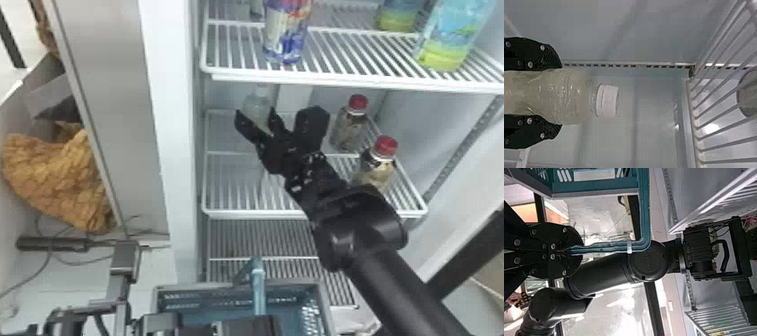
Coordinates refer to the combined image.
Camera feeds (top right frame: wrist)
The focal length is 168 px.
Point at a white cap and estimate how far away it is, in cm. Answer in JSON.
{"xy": [607, 101], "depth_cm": 14.7}
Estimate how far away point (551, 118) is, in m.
0.141
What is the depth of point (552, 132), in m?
0.154
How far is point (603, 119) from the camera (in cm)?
31.7
